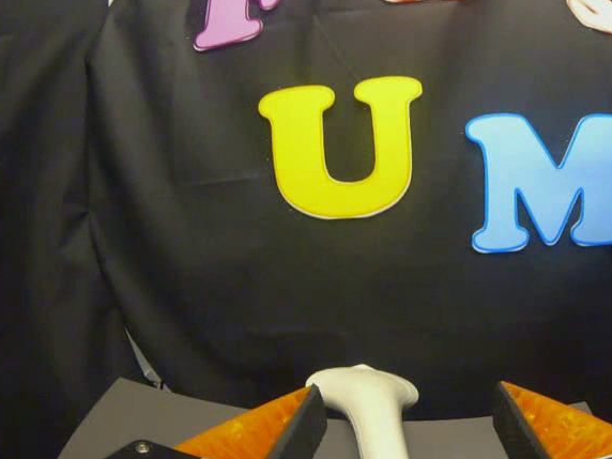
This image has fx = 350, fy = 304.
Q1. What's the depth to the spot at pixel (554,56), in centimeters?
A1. About 50.8 centimeters.

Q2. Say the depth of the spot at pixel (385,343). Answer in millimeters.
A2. 723 millimeters or so.

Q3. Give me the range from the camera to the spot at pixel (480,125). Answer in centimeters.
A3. 58.4 centimeters, roughly.

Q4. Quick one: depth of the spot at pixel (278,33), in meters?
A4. The spot at pixel (278,33) sits about 0.612 meters away.

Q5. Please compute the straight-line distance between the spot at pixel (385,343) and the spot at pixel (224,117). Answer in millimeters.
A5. Around 647 millimeters, point to point.

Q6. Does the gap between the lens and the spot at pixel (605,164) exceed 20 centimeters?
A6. Yes.

